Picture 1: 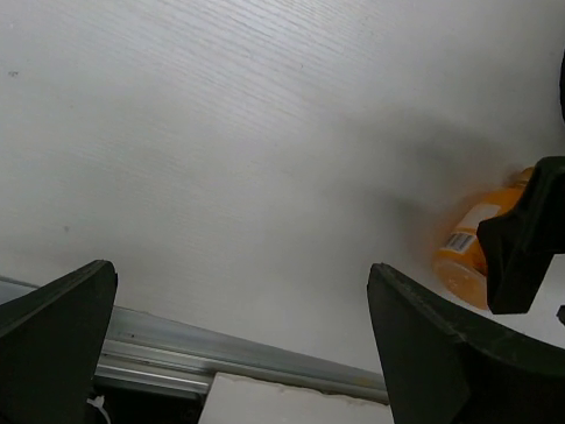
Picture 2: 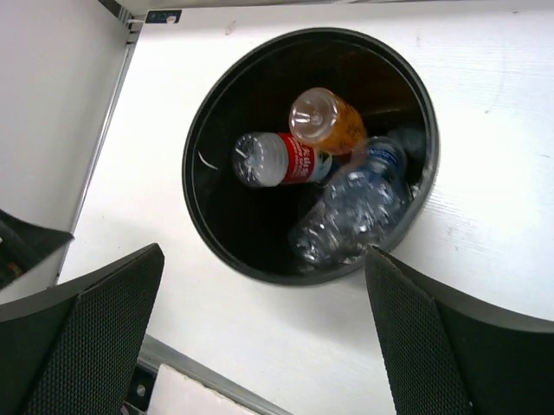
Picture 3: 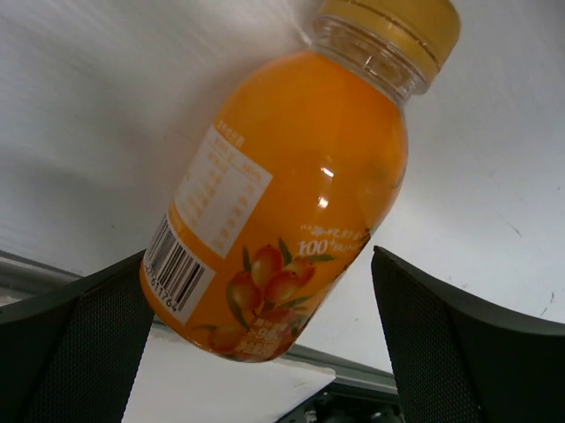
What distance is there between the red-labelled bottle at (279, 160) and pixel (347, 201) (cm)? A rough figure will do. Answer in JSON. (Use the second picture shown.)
{"result_cm": 11}

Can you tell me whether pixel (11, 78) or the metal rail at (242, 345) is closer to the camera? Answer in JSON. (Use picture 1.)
{"result": "pixel (11, 78)"}

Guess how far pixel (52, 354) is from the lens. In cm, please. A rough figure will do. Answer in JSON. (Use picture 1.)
{"result_cm": 10}

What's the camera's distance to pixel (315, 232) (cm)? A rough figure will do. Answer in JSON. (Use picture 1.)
{"result_cm": 36}

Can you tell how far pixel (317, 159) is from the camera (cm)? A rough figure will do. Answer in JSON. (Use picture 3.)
{"result_cm": 9}

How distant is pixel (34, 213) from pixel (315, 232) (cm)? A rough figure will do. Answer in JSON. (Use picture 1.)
{"result_cm": 20}

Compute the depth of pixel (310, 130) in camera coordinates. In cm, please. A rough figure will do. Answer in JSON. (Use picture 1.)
{"result_cm": 34}

